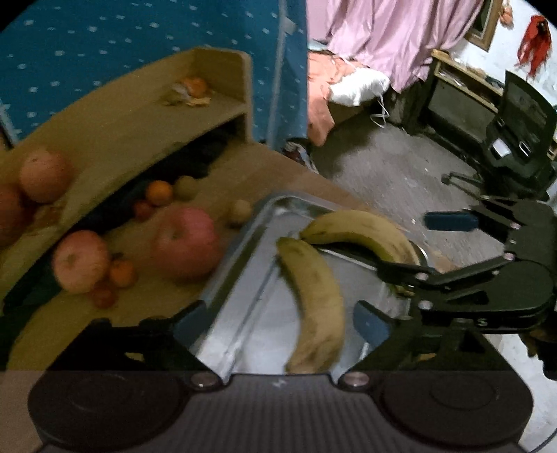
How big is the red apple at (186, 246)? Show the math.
True span ~ 6.5 cm
Endpoints: (185, 279), (189, 207)
Apparent span = sqrt((189 - 185)**2 + (279 - 207)**2) = 72 px
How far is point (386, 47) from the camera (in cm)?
145.7
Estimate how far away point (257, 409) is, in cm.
4.8
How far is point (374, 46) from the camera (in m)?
1.517
